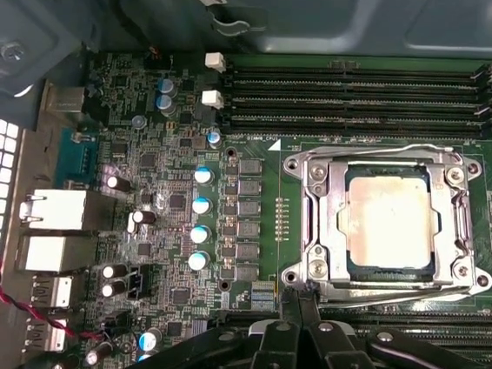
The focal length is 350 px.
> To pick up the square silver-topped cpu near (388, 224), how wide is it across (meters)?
0.046m
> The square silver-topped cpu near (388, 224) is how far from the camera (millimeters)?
Somewhere near 167mm.
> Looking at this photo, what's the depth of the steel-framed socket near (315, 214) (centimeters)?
It's about 17.1cm away.
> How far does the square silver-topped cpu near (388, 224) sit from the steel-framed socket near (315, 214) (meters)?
Around 0.036m.
